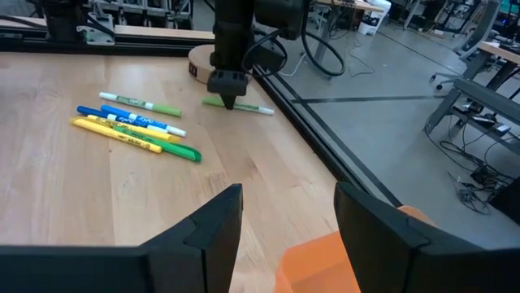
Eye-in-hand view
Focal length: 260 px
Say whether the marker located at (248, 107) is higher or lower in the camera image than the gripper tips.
The marker located at (248, 107) is higher in the camera image.
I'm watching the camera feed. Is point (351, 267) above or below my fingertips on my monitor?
Point (351, 267) appears below the fingertips in the picture.
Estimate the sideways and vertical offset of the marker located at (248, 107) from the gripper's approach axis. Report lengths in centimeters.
Move the gripper 3.6 cm left and 4.7 cm down.
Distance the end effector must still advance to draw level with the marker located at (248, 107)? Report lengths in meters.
Roughly 0.392 m ahead of the tips.
